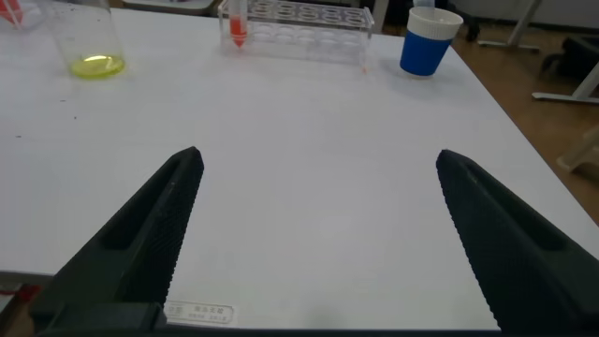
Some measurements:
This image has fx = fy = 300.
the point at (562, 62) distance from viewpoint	231.6 centimeters
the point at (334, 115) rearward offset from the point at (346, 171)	7.4 centimeters
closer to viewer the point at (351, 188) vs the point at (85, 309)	the point at (85, 309)
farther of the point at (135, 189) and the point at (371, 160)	the point at (371, 160)
